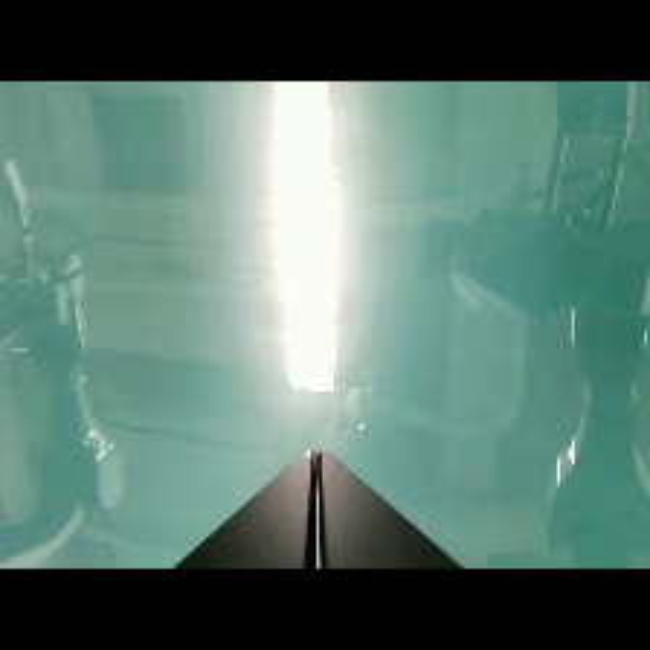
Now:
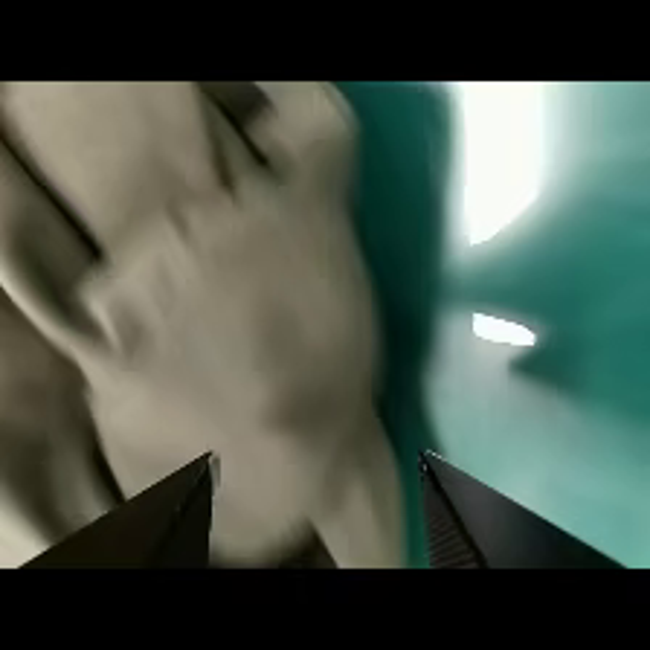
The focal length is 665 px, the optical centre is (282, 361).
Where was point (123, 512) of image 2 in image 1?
on the gripper
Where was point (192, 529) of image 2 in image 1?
on the gripper
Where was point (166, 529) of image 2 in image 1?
on the gripper
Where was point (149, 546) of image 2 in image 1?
on the gripper
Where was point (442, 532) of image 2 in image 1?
on the gripper
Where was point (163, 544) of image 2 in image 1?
on the gripper
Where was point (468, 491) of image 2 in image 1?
on the gripper
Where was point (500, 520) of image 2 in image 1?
on the gripper
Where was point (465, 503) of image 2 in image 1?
on the gripper
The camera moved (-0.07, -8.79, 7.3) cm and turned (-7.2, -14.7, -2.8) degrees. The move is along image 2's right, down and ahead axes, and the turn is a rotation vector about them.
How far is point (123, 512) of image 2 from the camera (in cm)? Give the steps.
Match in image 1: it moves with the camera, so can't triangulate
Estimated depth: about 12.9 cm
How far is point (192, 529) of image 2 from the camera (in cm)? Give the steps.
Match in image 1: it moves with the camera, so can't triangulate
Estimated depth: about 14.6 cm
